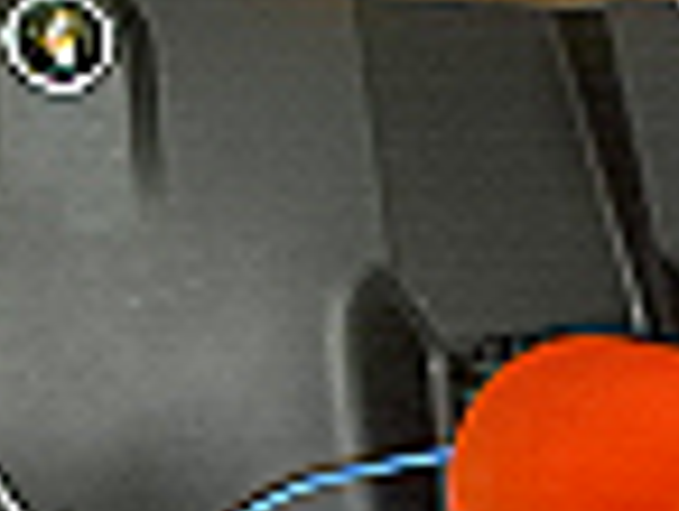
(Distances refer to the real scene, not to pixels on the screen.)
Between point (x=190, y=60) and point (x=237, y=13), how far is it? Reply in plain English.
Answer:
I get 0.04 metres.
Between point (x=41, y=227) and point (x=134, y=450), how far is it? Reply in plain English.
Answer:
I get 0.12 metres.
Between point (x=376, y=162) and point (x=209, y=413), how far is it? Reply in plain English.
Answer:
I get 0.17 metres.
Which is the more distant of point (x=376, y=162) and point (x=134, y=450)? Reply in plain English.
Answer:
Point (x=376, y=162) sits farther back.
